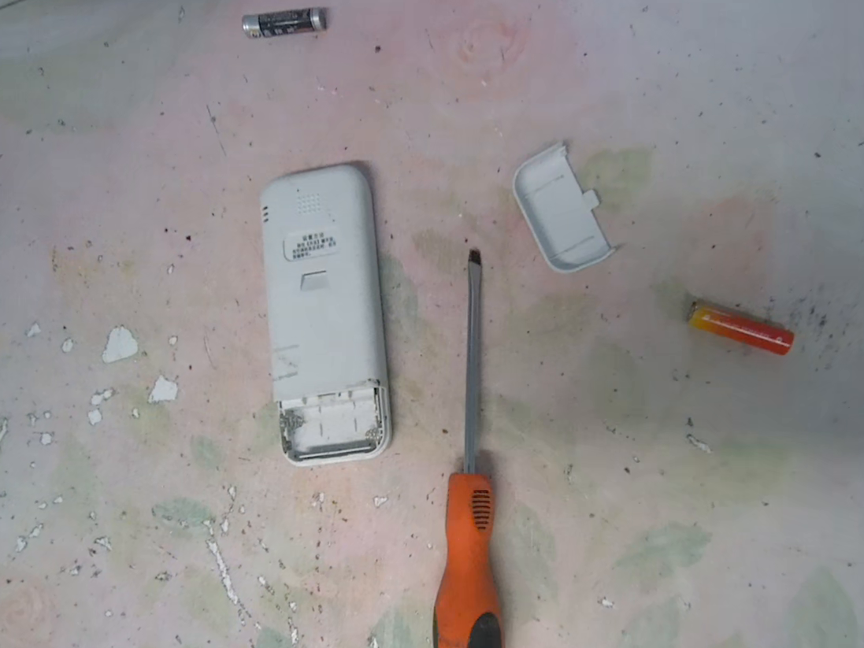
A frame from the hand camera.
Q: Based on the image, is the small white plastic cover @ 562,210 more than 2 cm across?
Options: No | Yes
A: Yes
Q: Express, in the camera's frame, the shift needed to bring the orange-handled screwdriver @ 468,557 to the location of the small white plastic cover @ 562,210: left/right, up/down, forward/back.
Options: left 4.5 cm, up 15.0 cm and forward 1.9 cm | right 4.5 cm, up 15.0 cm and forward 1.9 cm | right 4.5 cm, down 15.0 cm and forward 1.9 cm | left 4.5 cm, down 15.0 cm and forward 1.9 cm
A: right 4.5 cm, up 15.0 cm and forward 1.9 cm
